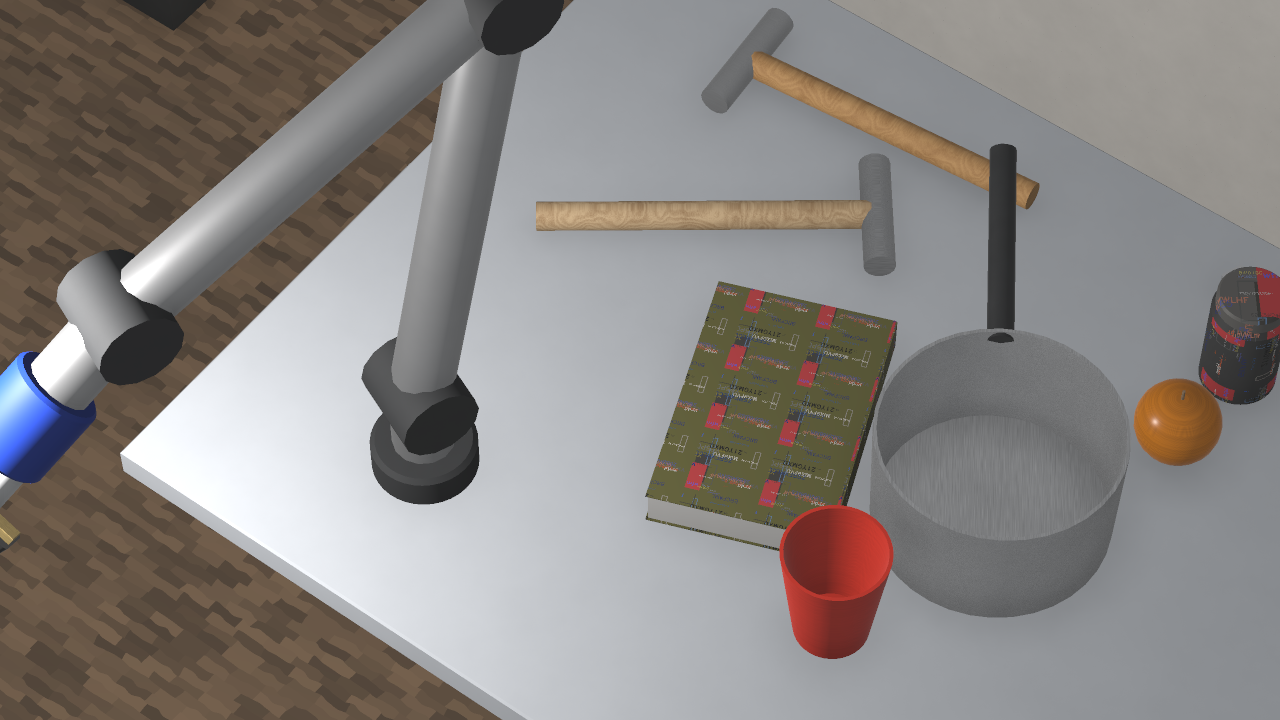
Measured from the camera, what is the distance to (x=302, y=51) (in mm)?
4407

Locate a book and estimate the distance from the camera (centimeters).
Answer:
[769,415], 306.1 centimeters

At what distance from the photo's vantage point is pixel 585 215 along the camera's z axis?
3194mm

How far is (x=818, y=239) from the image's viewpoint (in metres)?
3.208

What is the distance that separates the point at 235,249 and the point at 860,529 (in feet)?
1.820

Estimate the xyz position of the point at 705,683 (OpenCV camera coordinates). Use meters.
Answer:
(0.051, 0.251, 2.954)

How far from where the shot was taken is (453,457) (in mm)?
3036

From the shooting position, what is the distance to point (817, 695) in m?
2.948

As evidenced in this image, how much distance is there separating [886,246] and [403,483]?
0.460 meters

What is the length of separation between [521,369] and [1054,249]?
1.515ft

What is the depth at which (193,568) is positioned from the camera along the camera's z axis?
399.3 cm

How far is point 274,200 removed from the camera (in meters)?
2.681

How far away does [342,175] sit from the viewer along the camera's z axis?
430.0 cm

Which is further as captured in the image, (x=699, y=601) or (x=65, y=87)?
(x=65, y=87)

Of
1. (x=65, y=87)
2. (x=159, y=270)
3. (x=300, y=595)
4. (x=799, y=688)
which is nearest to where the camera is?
(x=159, y=270)

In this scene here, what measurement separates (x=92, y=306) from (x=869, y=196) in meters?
0.777

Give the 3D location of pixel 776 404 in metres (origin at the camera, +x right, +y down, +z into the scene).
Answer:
(0.110, 0.036, 3.067)

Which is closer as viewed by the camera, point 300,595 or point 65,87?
point 300,595
